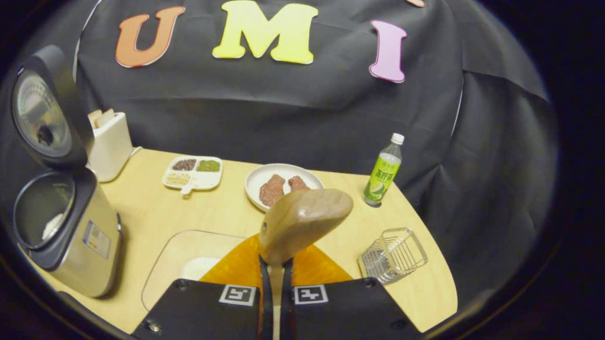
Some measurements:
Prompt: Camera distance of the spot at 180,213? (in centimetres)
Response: 35 cm

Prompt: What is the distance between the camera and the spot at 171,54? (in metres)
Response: 0.43 m

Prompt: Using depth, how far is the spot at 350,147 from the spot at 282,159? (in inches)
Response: 11 in

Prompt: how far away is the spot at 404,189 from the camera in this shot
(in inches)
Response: 36 in

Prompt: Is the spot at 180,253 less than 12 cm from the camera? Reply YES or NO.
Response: NO

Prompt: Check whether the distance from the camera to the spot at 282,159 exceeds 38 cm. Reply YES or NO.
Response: YES

